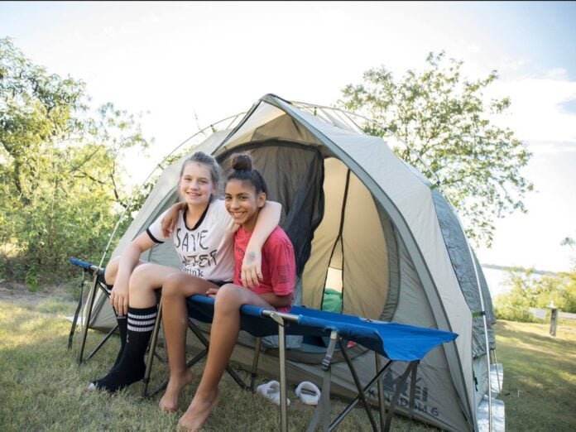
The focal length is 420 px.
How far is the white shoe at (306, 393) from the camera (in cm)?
211.1
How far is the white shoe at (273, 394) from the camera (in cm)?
205.1
